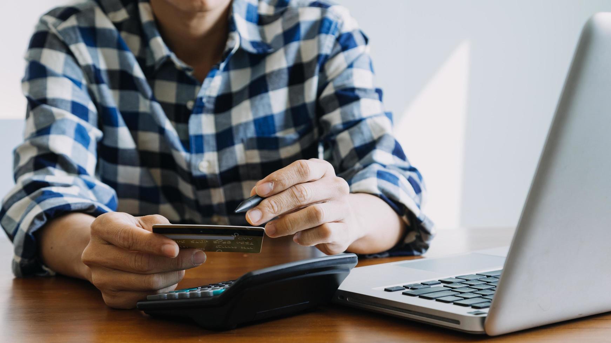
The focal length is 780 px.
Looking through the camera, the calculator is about 564 mm away.
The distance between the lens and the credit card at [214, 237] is 595 mm.
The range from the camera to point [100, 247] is 681 mm.
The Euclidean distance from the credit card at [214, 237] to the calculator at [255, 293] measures 59 mm.
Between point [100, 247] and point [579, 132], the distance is 409 mm.
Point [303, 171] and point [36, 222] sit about 334 mm from each other.
